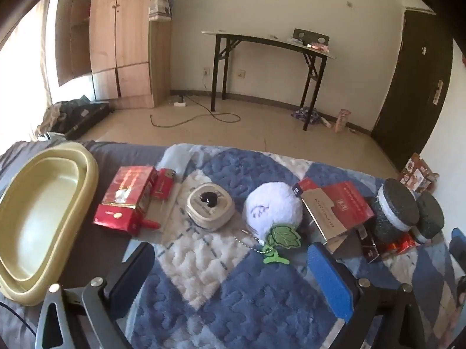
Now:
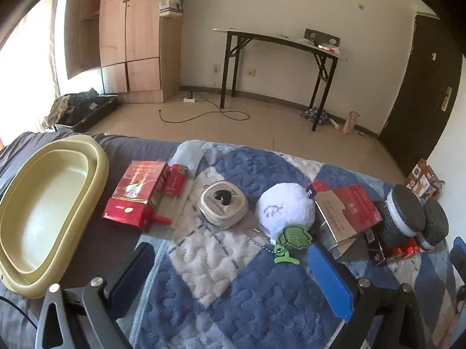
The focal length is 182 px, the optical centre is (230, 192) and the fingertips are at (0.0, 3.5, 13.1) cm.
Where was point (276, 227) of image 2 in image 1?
[263, 227]
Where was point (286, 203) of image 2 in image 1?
[272, 203]
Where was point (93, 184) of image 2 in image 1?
[84, 190]
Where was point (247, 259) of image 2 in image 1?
[236, 260]
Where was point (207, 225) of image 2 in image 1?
[195, 228]
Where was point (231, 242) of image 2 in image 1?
[219, 243]
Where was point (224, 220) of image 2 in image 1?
[210, 222]
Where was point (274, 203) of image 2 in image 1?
[261, 203]
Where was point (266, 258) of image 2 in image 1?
[255, 259]
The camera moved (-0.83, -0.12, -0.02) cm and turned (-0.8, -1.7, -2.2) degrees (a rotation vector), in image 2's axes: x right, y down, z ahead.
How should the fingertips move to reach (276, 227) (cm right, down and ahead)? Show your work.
Same point in image 1: (263, 227)
Lens distortion: small
Without the rotation = (263, 227) rotated by (0.8, 1.7, 2.2) degrees = (267, 226)
Parallax in x = 267 - 276 = -9 px, too small to triangulate
Depth ≈ 16.2 cm
Right of the camera ≈ 4.3 cm
Down from the camera ≈ 3.2 cm
From the fingertips = (right, down, depth) - fingertips = (4.3, 3.2, 16.2) - (0.0, 3.5, 13.1) = (4.3, -0.3, 3.1) cm
Would the fingertips close on that exact spot? no
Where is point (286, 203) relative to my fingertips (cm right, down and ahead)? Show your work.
Same point in image 1: (272, 203)
Lens distortion: small
Without the rotation = (272, 203) rotated by (0.8, 1.7, 2.2) degrees = (277, 202)
Parallax in x = 277 - 286 = -9 px, too small to triangulate
Depth ≈ 16.0 cm
Right of the camera ≈ 5.2 cm
Down from the camera ≈ 1.0 cm
From the fingertips = (right, down, depth) - fingertips = (5.2, 1.0, 16.0) - (0.0, 3.5, 13.1) = (5.2, -2.5, 2.9) cm
Would the fingertips close on that exact spot? no
